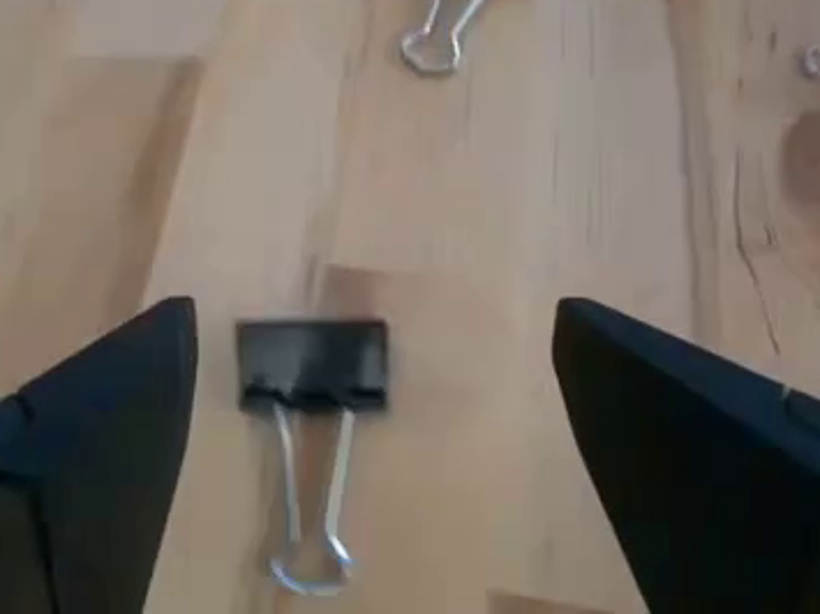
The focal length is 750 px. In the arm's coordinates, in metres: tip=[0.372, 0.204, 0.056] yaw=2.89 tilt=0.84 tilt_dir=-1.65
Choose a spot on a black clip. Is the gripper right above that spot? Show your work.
Black clip: at (312, 368)
Going straight down, the gripper lands at: (415, 409)
Offset right in the image ≈ -0.022 m
Offset up in the image ≈ 0.008 m
Image right, in the arm's axes = (cos(yaw), sin(yaw)) = (cos(2.89), sin(2.89)) = (-0.969, 0.249)
Image up, in the arm's axes = (-sin(yaw), cos(yaw)) = (-0.249, -0.969)
Move = offset right × image right + offset up × image up = -0.022 × (-0.969, 0.249) + 0.008 × (-0.249, -0.969) = (0.019, -0.013) m
Goal = tip + move = (0.372, 0.204) + (0.019, -0.013) = (0.391, 0.191) m
Distance to move = √(0.019² + (-0.013)²) = 0.023 m
Lined up (within 0.02 m)? 0.023 ≥ 0.02, so no
